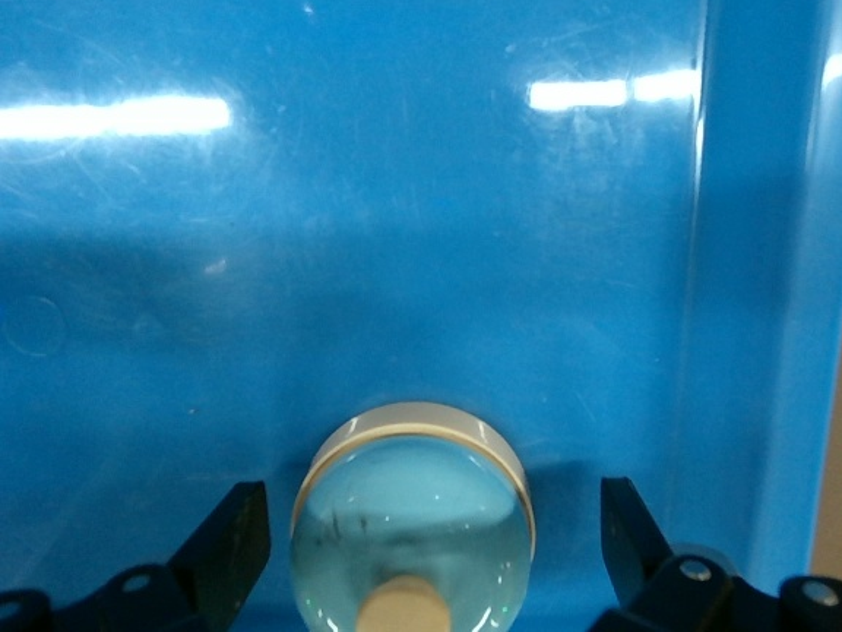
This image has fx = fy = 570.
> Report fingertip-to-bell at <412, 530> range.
3.9 centimetres
